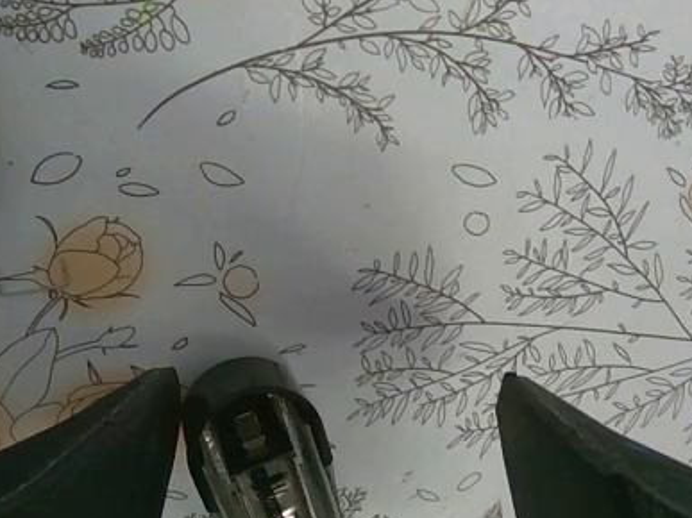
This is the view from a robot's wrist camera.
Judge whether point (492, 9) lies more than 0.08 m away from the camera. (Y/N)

Y.

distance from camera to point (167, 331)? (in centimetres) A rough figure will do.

15 cm.

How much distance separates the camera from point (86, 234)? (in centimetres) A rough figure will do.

14 cm.

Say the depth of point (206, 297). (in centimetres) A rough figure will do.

15 cm.

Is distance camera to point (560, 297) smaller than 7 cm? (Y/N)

N.

